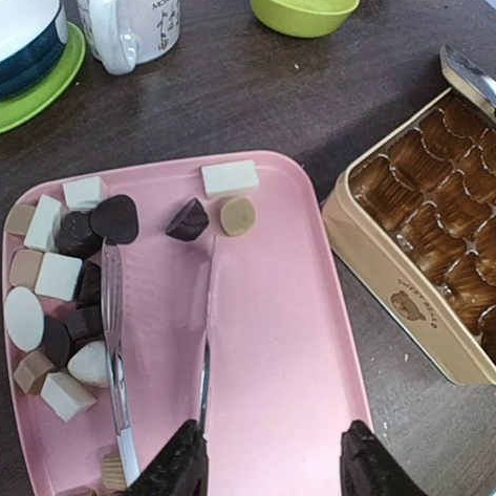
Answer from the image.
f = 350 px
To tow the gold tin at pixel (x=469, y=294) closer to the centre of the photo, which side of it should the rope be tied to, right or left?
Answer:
left
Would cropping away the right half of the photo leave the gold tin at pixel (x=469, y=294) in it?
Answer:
no
